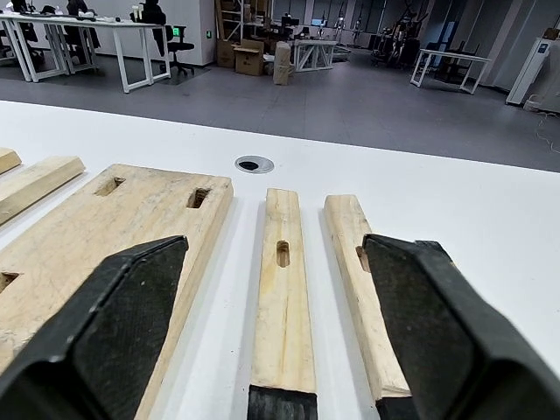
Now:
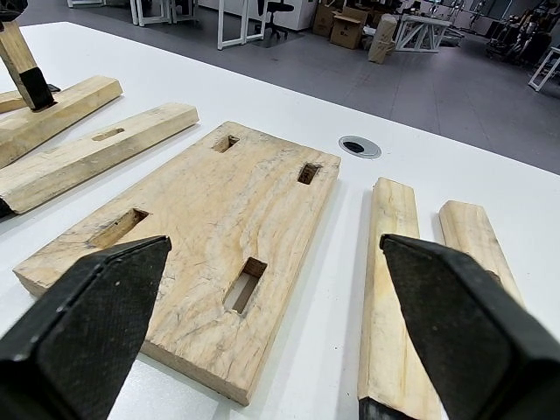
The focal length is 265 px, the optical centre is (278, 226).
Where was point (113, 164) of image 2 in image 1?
out of view
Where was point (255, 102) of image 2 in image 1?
[148, 141]
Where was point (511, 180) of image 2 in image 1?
[384, 167]
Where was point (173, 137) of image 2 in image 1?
[56, 191]
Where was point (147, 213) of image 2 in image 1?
[17, 274]
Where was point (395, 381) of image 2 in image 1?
[275, 362]
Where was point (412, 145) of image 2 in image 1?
[301, 154]
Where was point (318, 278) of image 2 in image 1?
[215, 292]
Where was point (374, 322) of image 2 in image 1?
[258, 317]
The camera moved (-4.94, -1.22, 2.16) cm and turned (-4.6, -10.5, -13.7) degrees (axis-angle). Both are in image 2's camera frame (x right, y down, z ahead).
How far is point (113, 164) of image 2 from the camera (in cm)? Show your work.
In image 1: out of view, so can't triangulate
Depth by eye ≈ 24.9 cm
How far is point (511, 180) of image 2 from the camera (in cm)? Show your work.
In image 1: (384, 167)
Lens distortion: small
Without the rotation = (384, 167) rotated by (4.6, 10.5, 13.7) degrees = (463, 174)
Disparity in x = 463 − 511 = -48 px
Pixels from centre = 463 − 278 = 185 px
Depth = (focal length × move right − pixels from centre × move ahead) / disparity = (265 × (-4.94) − 185 × 2.16) / (-48) = (-1309.1 − 399.6) / (-48) = -1708.7 / (-48) = 35.6 cm
